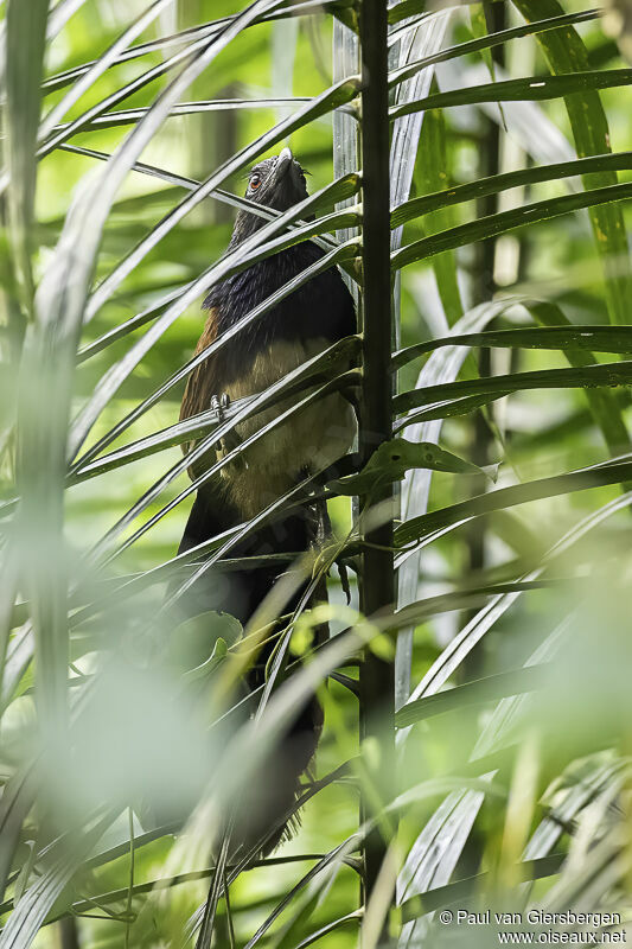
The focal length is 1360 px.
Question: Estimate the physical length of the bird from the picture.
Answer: Around 42.0 centimeters long.

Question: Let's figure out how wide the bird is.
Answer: Probably around 9.7 centimeters.

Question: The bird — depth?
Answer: Maybe 85.0 centimeters.

